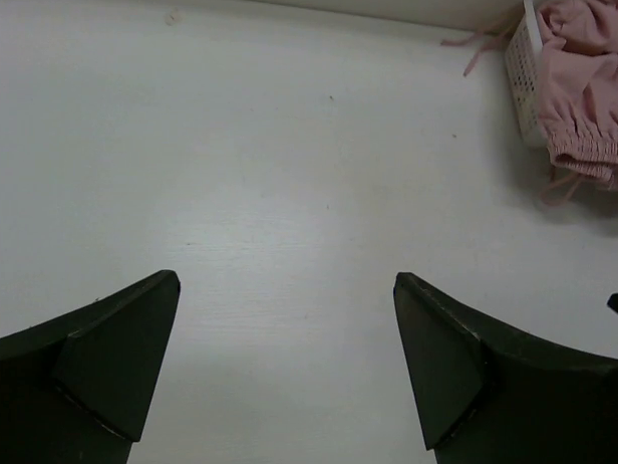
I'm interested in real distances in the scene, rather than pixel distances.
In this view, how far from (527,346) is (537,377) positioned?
1.9cm

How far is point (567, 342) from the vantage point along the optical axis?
565 millimetres

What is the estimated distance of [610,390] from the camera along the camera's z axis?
48 mm

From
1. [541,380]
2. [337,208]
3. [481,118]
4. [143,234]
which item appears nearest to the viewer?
[541,380]

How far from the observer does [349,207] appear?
55.1 centimetres

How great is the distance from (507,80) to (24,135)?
744 mm

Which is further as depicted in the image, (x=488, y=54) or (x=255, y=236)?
(x=488, y=54)

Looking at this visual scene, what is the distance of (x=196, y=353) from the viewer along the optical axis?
0.453m

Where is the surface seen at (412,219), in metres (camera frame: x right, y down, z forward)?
(0.148, -0.018, 0.567)

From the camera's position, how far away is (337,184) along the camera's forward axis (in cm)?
55.8

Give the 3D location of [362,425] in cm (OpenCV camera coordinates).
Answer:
(6.5, 23.2, 47.1)

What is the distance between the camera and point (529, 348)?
0.077 metres

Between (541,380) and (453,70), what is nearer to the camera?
(541,380)

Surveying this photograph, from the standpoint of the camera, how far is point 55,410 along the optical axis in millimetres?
76

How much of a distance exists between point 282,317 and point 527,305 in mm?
356

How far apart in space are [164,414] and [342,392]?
8.17 inches

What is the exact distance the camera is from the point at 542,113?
21.23 inches

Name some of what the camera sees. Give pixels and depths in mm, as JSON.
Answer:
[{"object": "trousers", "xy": [587, 80], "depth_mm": 551}]
